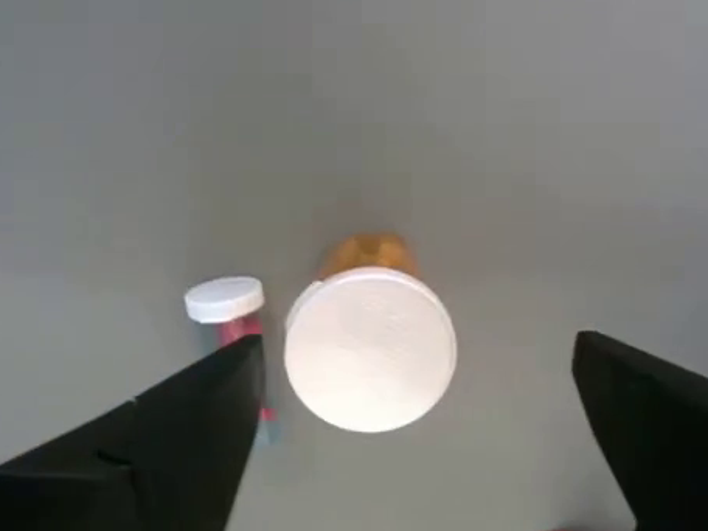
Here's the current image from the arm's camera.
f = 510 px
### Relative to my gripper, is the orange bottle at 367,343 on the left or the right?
Left.

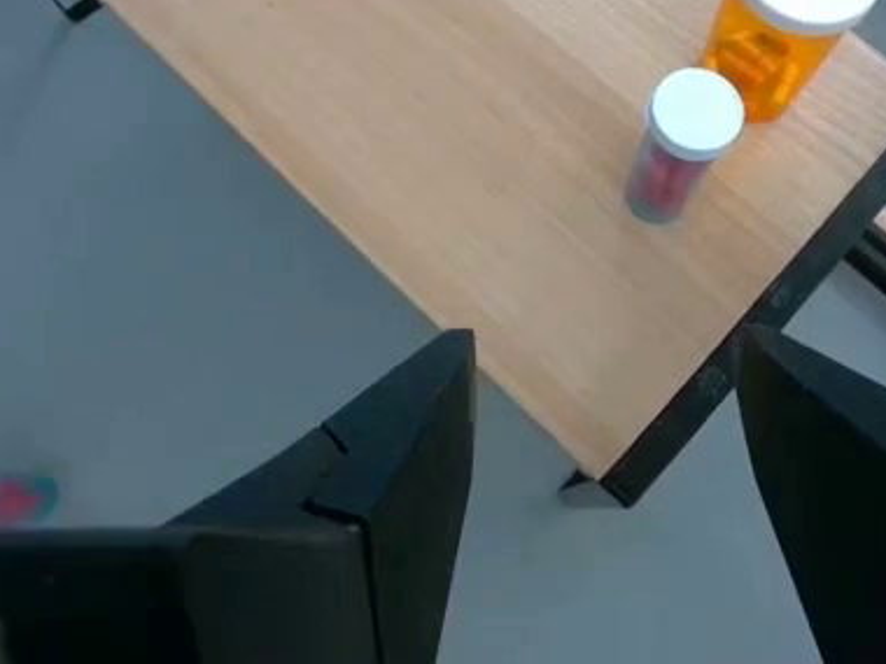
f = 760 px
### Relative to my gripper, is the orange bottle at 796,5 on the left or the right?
Right.

